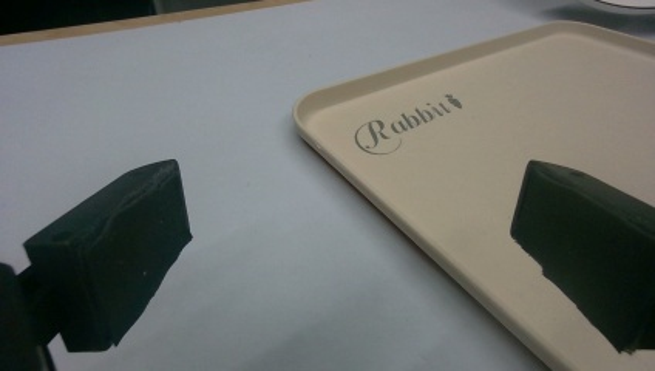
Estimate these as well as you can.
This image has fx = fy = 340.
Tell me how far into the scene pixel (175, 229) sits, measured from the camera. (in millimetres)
81 millimetres
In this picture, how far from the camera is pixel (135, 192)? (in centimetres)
6.9 centimetres
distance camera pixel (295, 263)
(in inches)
5.5 inches
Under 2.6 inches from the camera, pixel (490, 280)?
no
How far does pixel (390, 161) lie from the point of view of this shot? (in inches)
7.5 inches
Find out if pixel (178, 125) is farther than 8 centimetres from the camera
yes
